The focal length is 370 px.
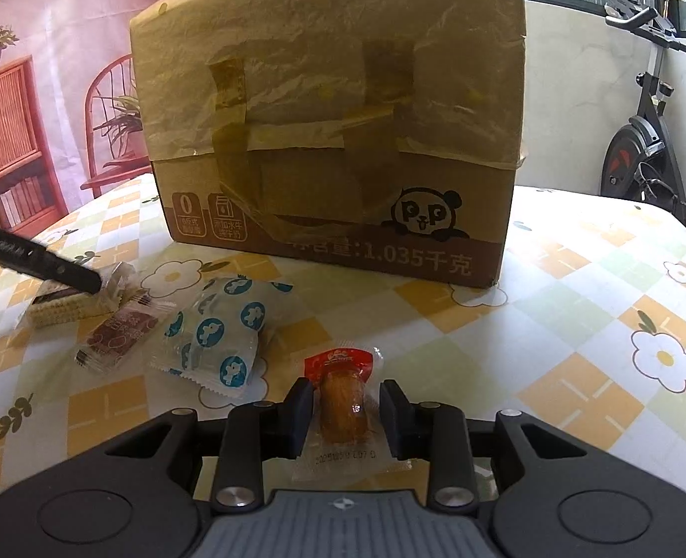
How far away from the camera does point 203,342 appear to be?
19.4 cm

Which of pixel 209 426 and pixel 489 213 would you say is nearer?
pixel 209 426

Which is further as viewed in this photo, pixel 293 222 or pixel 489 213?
pixel 293 222

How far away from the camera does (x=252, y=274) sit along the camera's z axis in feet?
0.959

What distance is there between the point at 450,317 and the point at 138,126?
1162 millimetres

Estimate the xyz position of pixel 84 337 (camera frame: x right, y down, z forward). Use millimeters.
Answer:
(-199, 43, 234)

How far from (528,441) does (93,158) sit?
4.050ft

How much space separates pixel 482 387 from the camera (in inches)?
7.15

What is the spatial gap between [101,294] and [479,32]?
320mm

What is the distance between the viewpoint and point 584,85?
1.231 meters

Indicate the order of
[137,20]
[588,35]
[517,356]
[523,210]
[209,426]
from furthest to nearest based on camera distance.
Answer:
1. [588,35]
2. [523,210]
3. [137,20]
4. [517,356]
5. [209,426]

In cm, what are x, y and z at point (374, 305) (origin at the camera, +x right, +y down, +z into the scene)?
(2.1, 1.7, 24.8)

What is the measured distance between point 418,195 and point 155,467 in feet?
0.704

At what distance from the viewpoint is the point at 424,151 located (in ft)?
0.710

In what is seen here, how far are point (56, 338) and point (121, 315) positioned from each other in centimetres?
6.6

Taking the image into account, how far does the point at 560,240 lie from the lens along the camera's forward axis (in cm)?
31.5

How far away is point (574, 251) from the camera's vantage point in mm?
295

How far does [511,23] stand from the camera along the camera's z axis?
15.5 centimetres

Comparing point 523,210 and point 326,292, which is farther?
point 523,210

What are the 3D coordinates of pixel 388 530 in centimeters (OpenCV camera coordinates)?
(0.7, 3.8, 4.7)

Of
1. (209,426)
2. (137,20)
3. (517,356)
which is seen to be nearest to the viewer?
(209,426)

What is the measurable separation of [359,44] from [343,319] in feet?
0.569

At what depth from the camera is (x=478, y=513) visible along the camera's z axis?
5.1cm
